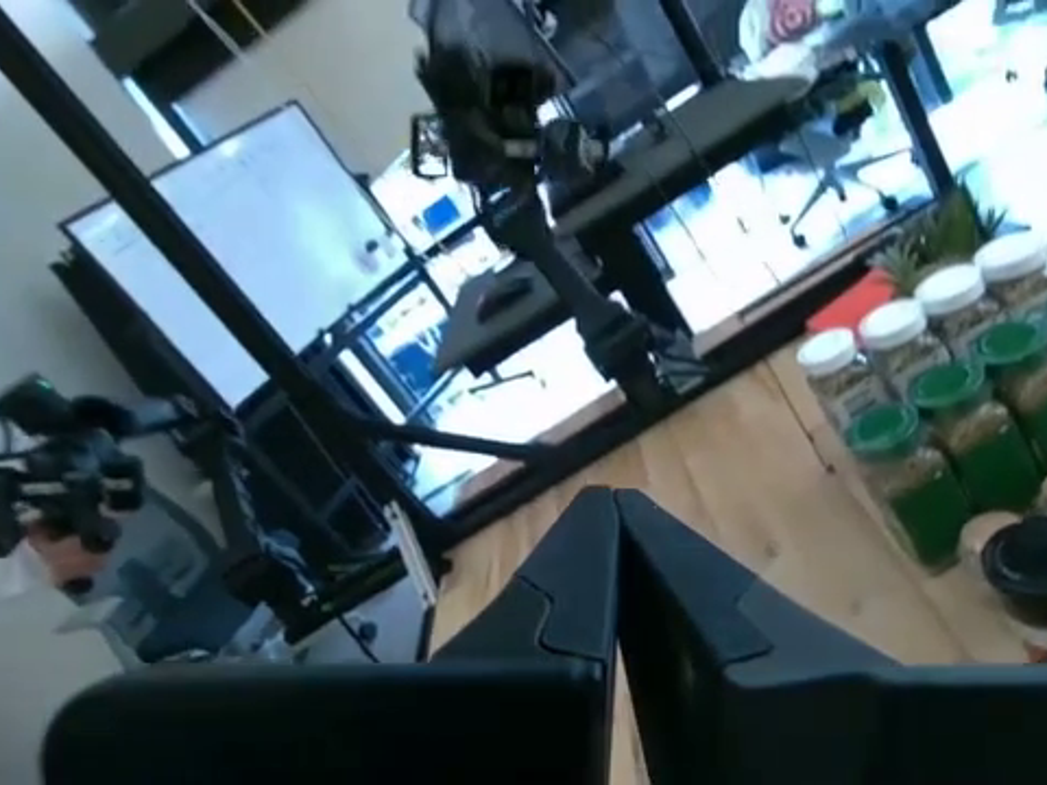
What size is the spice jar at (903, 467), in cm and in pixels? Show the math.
Real span ≈ 10.7 cm
Endpoints: (868, 410), (956, 553)
Apparent span = √((956 − 868)² + (553 − 410)²) = 168 px
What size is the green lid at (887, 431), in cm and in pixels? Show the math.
Real span ≈ 4.2 cm
Endpoints: (847, 431), (921, 431)
Apparent span = 921 − 847 = 74 px
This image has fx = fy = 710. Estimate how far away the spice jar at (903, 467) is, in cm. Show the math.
Depth = focal length × real span / apparent span = 710 × 10.7 / 168 = 45.2 cm
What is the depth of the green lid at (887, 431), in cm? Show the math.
Depth = focal length × real span / apparent span = 710 × 4.2 / 74 = 40.3 cm
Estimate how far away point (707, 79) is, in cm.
153.6
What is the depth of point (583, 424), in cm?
104.3
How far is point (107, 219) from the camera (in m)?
2.74
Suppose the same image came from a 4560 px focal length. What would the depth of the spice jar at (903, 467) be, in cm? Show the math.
Depth = focal length × real span / apparent span = 4560 × 10.7 / 168 = 290.4 cm
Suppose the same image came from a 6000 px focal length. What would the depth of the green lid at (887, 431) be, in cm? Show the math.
Depth = focal length × real span / apparent span = 6000 × 4.2 / 74 = 340.5 cm
